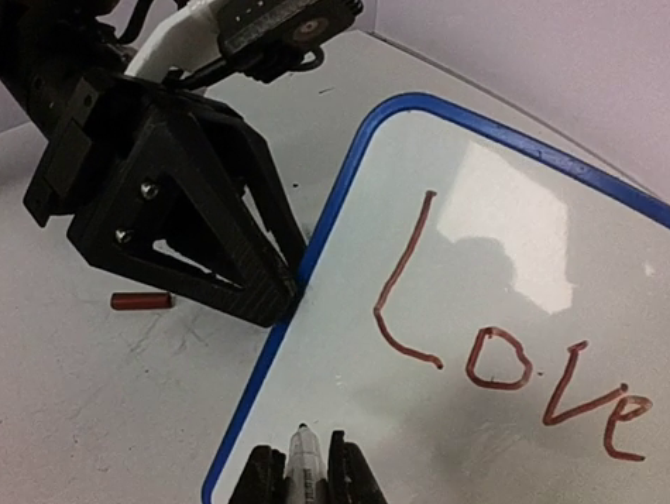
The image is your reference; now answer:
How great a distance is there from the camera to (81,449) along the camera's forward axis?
0.244 m

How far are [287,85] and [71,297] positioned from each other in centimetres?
38.2

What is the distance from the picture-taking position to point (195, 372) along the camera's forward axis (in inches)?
11.53

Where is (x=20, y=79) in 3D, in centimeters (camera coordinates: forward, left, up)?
(18.6, 14.8, 8.0)

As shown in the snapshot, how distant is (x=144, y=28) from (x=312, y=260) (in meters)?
0.515

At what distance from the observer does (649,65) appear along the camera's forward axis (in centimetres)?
45.4

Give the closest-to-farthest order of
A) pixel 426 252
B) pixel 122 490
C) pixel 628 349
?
pixel 628 349
pixel 426 252
pixel 122 490

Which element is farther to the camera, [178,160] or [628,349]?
[178,160]

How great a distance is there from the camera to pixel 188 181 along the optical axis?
6.19 inches

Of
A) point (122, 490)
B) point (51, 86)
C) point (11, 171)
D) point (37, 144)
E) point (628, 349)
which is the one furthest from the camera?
point (37, 144)

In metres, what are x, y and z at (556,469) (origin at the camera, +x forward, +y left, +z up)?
(0.129, -0.068, -0.066)

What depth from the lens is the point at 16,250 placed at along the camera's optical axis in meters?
0.347

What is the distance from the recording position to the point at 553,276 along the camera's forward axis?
0.422ft

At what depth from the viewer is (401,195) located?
15.1 cm

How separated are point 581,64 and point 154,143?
1.843ft

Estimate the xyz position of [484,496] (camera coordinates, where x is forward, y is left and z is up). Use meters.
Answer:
(0.140, -0.049, -0.079)

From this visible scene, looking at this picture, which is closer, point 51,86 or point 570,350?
point 570,350

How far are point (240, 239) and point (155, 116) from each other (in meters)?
0.051

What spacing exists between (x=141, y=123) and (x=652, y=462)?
0.650 feet

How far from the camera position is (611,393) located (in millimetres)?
120

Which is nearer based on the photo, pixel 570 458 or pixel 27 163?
pixel 570 458

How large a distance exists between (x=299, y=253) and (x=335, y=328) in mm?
43

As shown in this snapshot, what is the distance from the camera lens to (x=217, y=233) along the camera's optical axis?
16.1 centimetres
